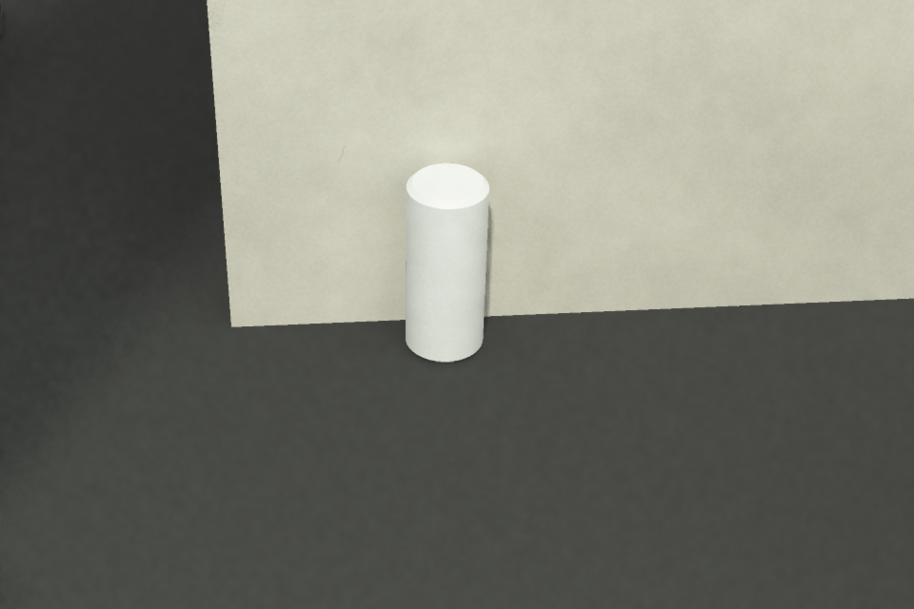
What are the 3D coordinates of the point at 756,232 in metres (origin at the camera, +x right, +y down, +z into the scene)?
(0.070, -0.017, 0.369)

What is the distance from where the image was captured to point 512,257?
14.41 inches

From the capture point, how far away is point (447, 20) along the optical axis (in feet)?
1.078

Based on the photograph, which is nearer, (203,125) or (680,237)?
(680,237)

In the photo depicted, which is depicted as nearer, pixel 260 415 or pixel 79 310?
pixel 260 415

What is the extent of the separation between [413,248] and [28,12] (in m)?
0.218

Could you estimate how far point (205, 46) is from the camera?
1.595 ft

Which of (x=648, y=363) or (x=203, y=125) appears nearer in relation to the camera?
(x=648, y=363)

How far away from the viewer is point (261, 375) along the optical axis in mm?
355

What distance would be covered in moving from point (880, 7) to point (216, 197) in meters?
0.177

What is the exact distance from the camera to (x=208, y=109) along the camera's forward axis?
17.85 inches

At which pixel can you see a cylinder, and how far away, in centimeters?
(446, 261), 34.2 centimeters

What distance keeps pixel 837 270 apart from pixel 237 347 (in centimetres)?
14.4

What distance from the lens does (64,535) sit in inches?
12.30

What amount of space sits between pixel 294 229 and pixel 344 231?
1.1 cm

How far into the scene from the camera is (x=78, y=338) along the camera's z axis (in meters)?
0.365

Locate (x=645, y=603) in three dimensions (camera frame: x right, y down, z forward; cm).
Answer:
(3.6, 5.8, 30.1)

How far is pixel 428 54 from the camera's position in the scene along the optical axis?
13.11 inches
